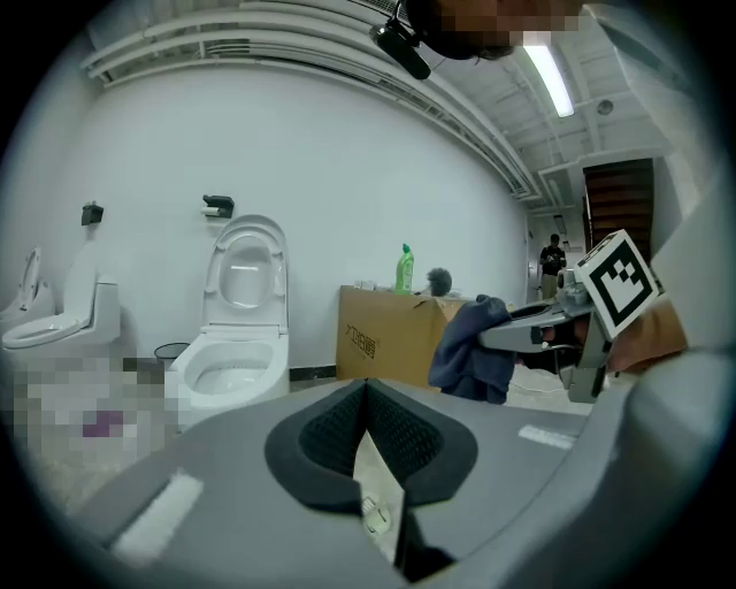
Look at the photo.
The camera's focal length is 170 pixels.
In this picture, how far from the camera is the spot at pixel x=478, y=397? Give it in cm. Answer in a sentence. That's 16.7 cm.
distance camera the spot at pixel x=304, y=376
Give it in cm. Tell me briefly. Around 107.5 cm.
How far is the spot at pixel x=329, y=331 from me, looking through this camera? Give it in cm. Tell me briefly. 113.1 cm.
